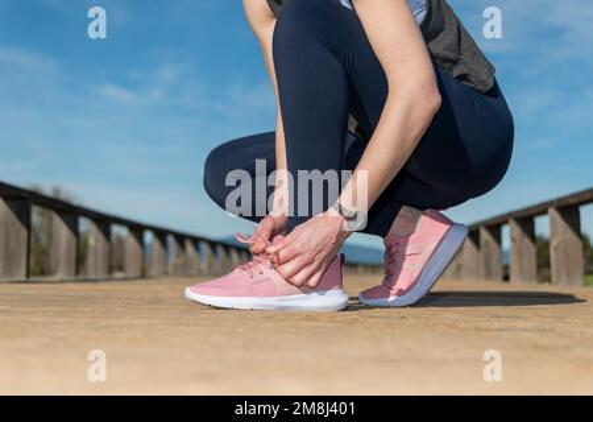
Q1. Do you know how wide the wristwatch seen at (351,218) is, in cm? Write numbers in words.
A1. Three centimetres

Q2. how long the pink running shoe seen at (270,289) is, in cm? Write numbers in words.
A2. Twenty-five centimetres

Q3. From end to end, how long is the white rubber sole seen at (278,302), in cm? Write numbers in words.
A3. Twenty-six centimetres

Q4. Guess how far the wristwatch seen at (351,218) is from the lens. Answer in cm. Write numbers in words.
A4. One hundred seventy-nine centimetres

